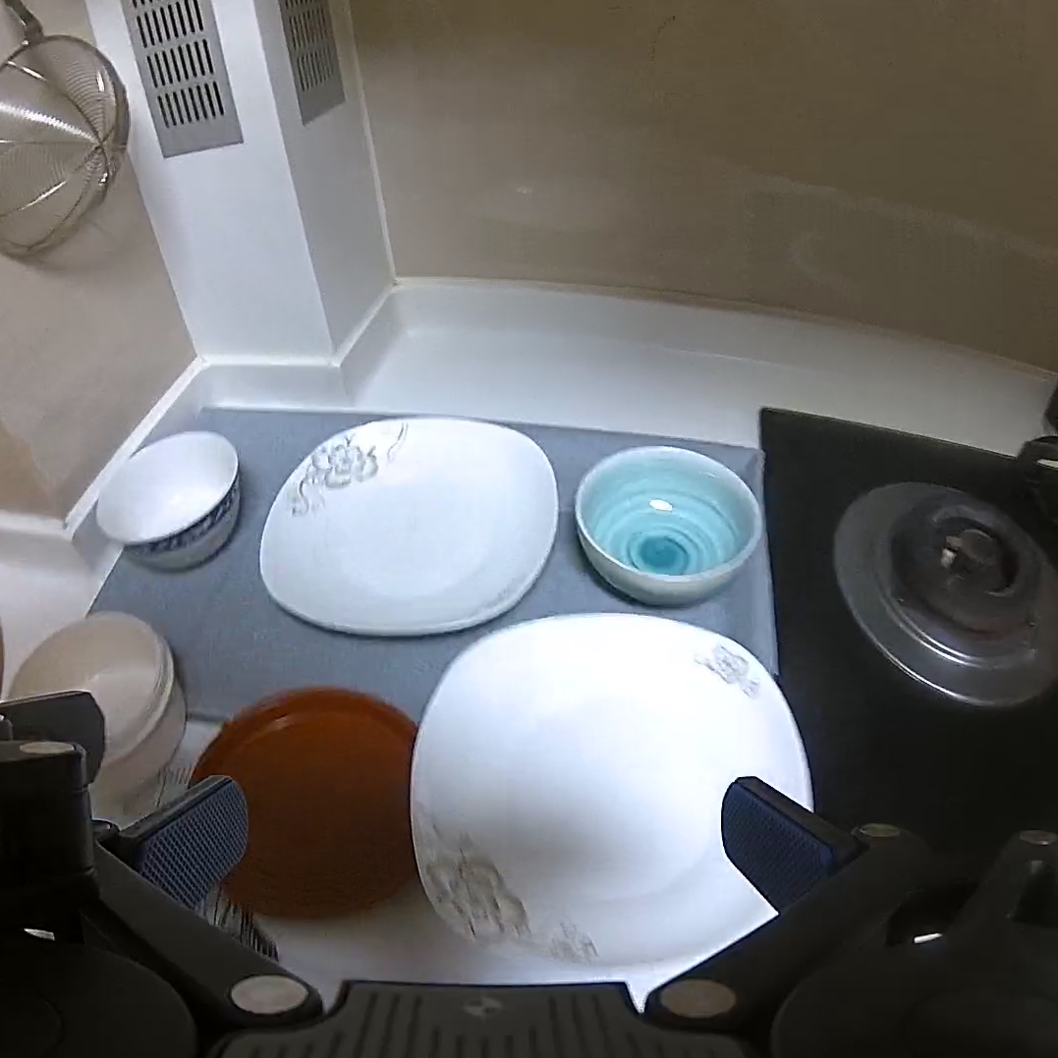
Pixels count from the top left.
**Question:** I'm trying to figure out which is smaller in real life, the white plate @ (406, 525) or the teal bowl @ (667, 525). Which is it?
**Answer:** The teal bowl

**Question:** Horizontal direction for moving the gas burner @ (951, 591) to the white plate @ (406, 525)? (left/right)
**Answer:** Left

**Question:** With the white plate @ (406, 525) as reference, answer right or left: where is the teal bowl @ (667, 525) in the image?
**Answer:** Right

